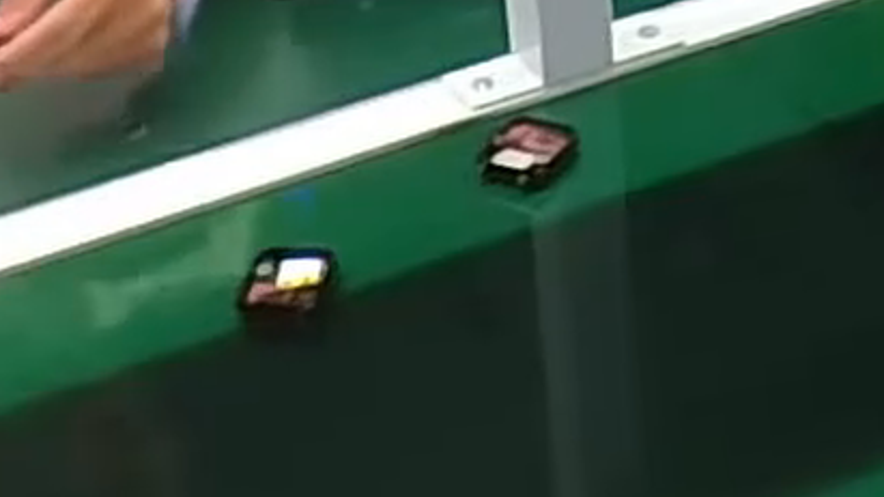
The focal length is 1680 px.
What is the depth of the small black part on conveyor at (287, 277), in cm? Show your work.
Endpoints: (242, 281), (336, 281)
Physical size ≈ 4.0 cm
Size in pixels = 336 − 242 = 94 px
Depth = focal length × physical size ÷ size in pixels = 1680 × 4.0 ÷ 94 = 71.5 cm
